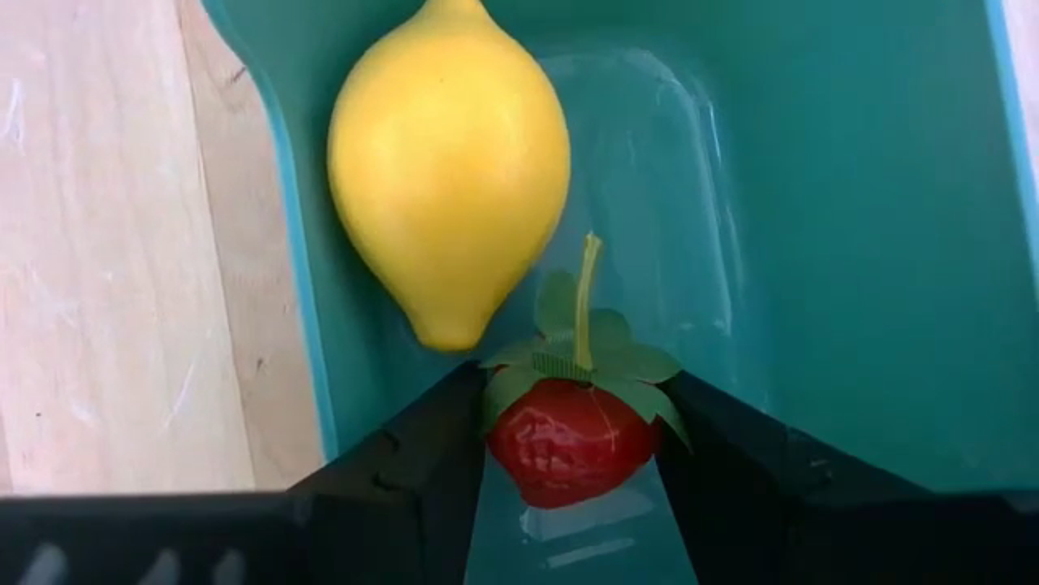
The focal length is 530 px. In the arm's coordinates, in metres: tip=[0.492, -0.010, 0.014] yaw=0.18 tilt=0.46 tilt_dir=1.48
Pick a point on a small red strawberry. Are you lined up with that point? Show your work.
Small red strawberry: pixel (575, 405)
Where the gripper would land: (572, 389)
Error right in the image: about -0.004 m
Error up in the image: about 0.000 m
Image right, in the arm's axes = (cos(yaw), sin(yaw)) = (cos(0.18), sin(0.18)) = (0.984, 0.179)
Image up, in the arm's axes = (-sin(yaw), cos(yaw)) = (-0.179, 0.984)
Move = error right * image right + error up * image up = -0.004 * (0.984, 0.179) + 0.000 * (-0.179, 0.984) = (-0.004, -0.001) m
Goal = tip + move = (0.492, -0.010) + (-0.004, -0.001) = (0.488, -0.011) m
Distance to move = sqrt((-0.004)^2 + (-0.001)^2) = 0.004 m
Lined up (within 0.02 m)? 0.004 < 0.02, so yes
